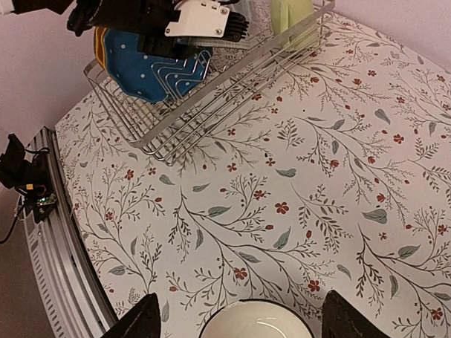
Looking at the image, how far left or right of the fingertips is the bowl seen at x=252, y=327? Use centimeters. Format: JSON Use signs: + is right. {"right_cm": 1.8}
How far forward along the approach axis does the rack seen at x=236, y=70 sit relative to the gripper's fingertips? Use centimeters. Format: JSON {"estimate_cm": 26.3}
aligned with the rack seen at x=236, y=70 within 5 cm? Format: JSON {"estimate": false}
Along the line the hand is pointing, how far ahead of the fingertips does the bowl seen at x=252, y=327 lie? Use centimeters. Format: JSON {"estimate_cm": 9.6}
